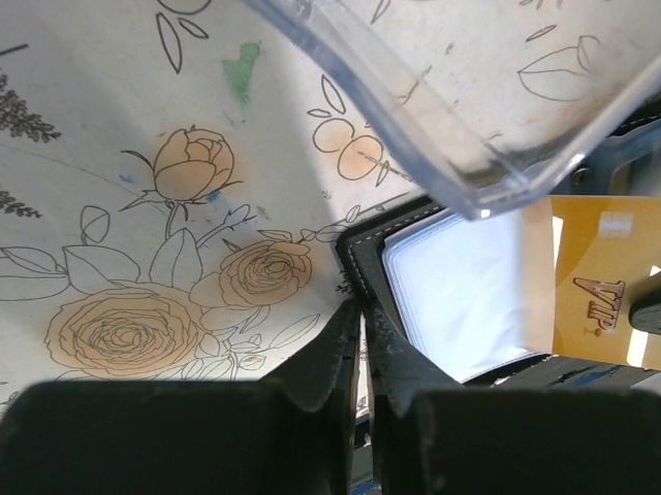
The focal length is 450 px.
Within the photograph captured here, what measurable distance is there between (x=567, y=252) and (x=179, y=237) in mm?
120

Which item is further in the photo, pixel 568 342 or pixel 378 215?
pixel 568 342

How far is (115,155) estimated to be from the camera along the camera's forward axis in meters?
0.09

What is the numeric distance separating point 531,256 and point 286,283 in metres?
0.09

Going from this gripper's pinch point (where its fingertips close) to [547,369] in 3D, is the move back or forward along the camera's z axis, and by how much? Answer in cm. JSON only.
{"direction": "forward", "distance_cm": 9.8}

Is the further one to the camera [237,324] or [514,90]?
[237,324]

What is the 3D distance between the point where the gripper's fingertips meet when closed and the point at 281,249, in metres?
0.04

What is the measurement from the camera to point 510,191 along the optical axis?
131 millimetres

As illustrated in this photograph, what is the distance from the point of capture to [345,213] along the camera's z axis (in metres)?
0.12

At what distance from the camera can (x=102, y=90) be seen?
0.08 metres

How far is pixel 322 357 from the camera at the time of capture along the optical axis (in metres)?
0.09

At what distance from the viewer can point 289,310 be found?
141 mm

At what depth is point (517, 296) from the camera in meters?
0.16

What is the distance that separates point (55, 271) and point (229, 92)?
5.9cm

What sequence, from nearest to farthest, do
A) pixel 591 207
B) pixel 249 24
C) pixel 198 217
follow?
pixel 249 24 < pixel 198 217 < pixel 591 207

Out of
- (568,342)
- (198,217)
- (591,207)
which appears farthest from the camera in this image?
(568,342)

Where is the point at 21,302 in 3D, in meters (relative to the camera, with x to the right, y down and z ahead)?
(-0.072, 0.013, 0.110)

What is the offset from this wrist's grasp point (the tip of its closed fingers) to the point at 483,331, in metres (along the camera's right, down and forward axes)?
(0.052, 0.014, 0.025)

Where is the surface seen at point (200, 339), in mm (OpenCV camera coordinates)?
(-39, 28, 138)

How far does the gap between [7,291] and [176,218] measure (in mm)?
41

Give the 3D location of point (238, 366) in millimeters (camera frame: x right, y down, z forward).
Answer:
(-31, 40, 153)

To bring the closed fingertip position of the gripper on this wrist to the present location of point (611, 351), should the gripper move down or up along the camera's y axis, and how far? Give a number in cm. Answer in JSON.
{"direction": "down", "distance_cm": 2.0}

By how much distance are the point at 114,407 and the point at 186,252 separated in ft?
0.27

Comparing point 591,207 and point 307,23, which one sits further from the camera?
point 591,207

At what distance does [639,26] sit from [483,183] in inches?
2.17

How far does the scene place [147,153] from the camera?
94 millimetres

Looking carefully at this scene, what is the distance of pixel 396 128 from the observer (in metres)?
0.11
